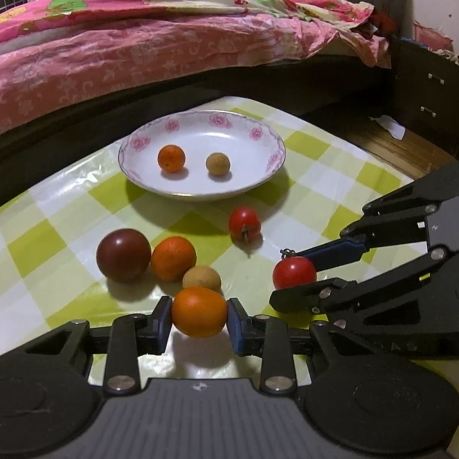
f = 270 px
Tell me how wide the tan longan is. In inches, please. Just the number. 1.0
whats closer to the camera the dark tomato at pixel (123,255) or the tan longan dark tomato
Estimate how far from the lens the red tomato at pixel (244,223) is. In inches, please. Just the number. 8.4
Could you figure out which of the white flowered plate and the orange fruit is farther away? white flowered plate
